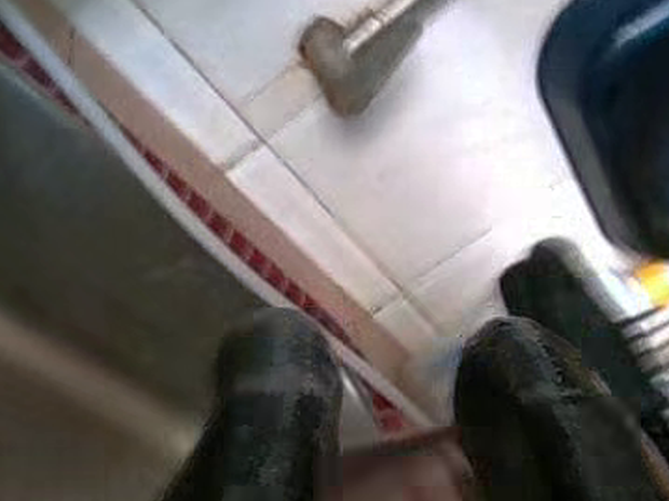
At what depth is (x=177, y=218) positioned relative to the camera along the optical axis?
0.437 m

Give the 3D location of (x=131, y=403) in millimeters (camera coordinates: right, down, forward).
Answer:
(-141, 107, 514)

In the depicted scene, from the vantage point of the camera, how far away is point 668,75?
50.7 centimetres

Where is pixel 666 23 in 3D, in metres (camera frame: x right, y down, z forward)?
(0.210, -0.143, 0.484)

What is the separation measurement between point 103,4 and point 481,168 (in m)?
0.293

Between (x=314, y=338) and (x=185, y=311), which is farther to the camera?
(x=185, y=311)

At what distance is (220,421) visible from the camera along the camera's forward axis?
7.6cm

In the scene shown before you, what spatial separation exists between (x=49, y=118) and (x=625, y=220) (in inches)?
17.41

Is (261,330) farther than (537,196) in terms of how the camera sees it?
No

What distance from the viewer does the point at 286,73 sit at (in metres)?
0.498

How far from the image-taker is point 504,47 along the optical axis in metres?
0.526

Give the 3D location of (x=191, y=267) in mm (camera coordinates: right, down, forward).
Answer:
(-87, 12, 459)

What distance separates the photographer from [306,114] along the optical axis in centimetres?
52.0

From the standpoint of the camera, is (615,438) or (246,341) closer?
(615,438)

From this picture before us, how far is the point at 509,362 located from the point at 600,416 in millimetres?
18

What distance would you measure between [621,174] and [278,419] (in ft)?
1.789

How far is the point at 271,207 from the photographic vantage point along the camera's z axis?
55.8 cm

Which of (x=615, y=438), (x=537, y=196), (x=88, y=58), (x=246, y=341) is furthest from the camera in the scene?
(x=537, y=196)

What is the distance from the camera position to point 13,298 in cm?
44.5

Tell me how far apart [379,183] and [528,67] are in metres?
0.133

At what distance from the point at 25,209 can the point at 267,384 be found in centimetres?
37.0

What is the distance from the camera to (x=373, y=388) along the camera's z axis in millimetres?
540

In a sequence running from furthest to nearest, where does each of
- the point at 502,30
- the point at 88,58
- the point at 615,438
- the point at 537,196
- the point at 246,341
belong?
the point at 537,196 → the point at 502,30 → the point at 88,58 → the point at 246,341 → the point at 615,438
